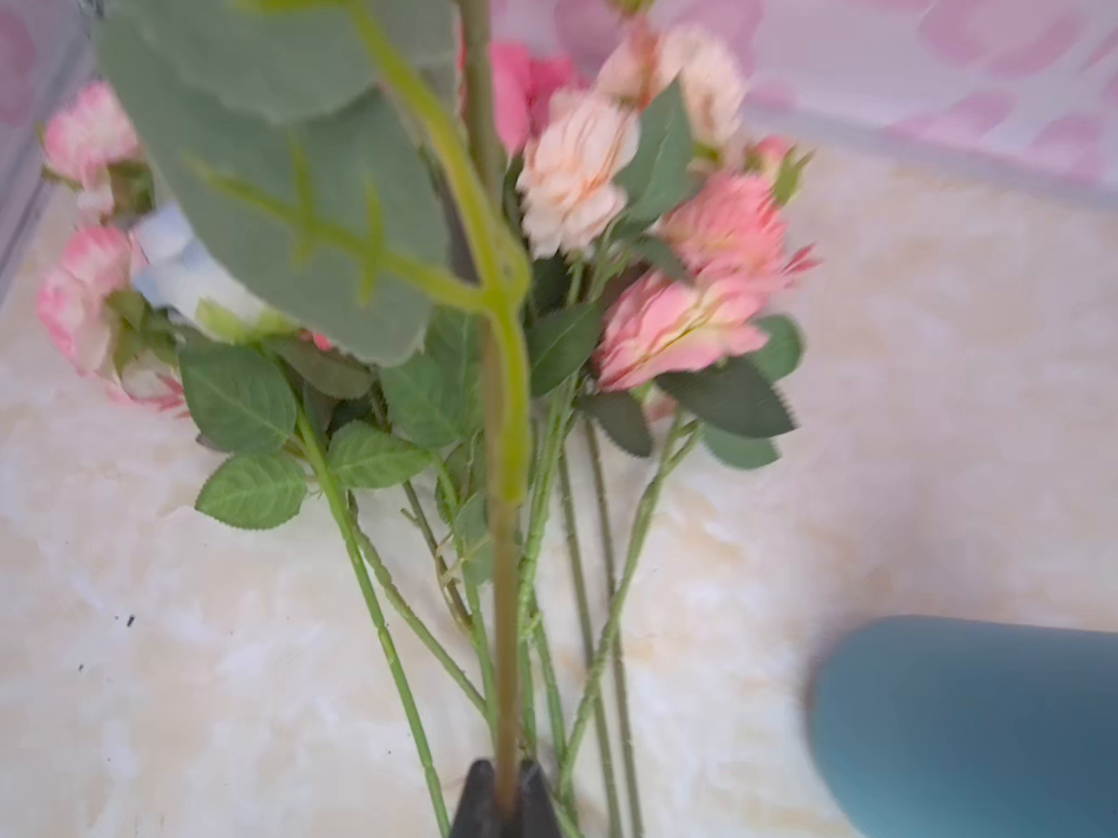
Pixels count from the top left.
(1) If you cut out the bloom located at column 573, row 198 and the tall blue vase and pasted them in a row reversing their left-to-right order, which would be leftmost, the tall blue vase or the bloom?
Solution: The tall blue vase
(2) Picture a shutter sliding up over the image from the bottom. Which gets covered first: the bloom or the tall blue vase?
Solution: The tall blue vase
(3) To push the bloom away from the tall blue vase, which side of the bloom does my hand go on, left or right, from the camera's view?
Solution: Right
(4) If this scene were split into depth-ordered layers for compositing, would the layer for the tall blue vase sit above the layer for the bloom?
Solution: Yes
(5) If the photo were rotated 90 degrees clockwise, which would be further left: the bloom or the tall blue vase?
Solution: The tall blue vase
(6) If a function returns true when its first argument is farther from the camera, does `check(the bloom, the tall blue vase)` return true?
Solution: Yes
